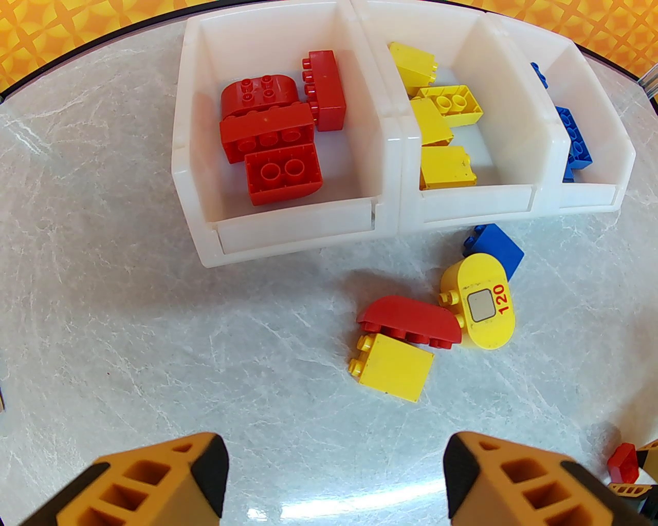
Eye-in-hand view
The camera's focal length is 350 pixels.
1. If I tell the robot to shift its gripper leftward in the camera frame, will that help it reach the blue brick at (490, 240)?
no
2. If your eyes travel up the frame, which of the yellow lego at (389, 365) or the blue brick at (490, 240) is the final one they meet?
the blue brick
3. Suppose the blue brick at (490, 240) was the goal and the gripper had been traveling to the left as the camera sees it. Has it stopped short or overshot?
overshot
